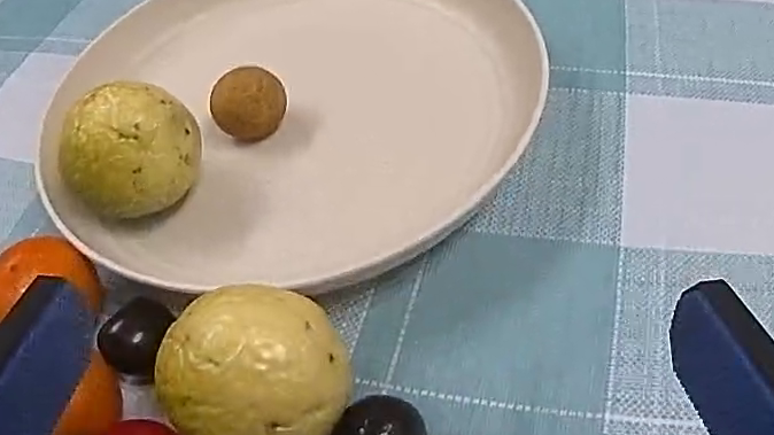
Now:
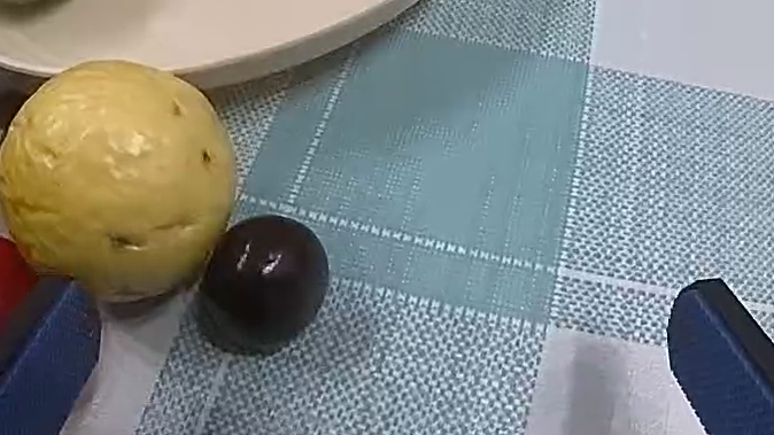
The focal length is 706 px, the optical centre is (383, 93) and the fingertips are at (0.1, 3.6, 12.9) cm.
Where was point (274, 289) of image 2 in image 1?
out of view
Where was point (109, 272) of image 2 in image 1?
out of view
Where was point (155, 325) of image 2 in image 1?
out of view
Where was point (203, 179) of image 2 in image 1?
[331, 375]
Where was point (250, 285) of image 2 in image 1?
out of view
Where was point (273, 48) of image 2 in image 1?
[370, 263]
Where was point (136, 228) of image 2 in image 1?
[285, 416]
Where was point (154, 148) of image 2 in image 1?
[295, 356]
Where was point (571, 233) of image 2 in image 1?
[613, 386]
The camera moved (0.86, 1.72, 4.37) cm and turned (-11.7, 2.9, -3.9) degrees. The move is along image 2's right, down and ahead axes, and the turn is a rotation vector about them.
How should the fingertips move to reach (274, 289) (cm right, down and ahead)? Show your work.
Match in image 1: out of view, so can't triangulate
Estimated depth ~ 12.9 cm
Right of the camera ~ -2.1 cm
Down from the camera ~ 3.7 cm
Offset = (right, down, depth) - fingertips = (-2.1, 3.7, 12.9) - (0.1, 3.6, 12.9) = (-2.2, 0.1, 0.0) cm
Between the fingers? maybe
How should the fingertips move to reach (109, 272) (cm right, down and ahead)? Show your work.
Match in image 1: out of view, so can't triangulate
Estimated depth ~ 12.0 cm
Right of the camera ~ -5.0 cm
Down from the camera ~ 3.3 cm
Offset = (right, down, depth) - fingertips = (-5.0, 3.3, 12.0) - (0.1, 3.6, 12.9) = (-5.1, -0.3, -0.9) cm
Between the fingers? no
